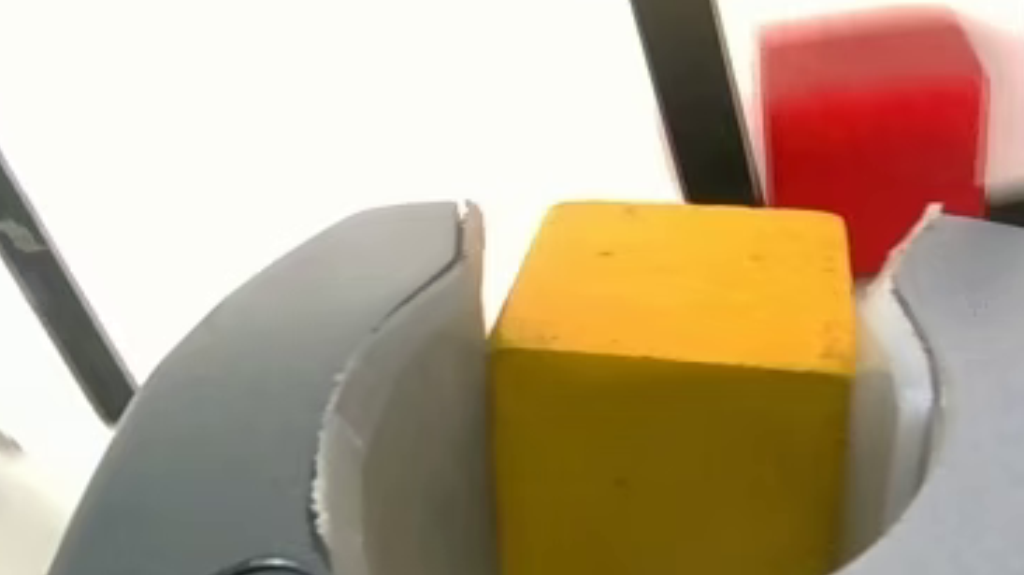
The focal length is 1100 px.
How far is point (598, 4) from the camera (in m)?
0.242
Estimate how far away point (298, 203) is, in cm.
28.4
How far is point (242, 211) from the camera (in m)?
0.289
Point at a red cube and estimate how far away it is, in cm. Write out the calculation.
Location: (873, 99)
Edge pixels: (761, 143), (983, 143)
Size in pixels = 983 - 761 = 222 px
True size ≈ 4.0 cm
Distance from the camera = focal length × true size / size in pixels = 1100 × 4.0 / 222 = 19.8 cm
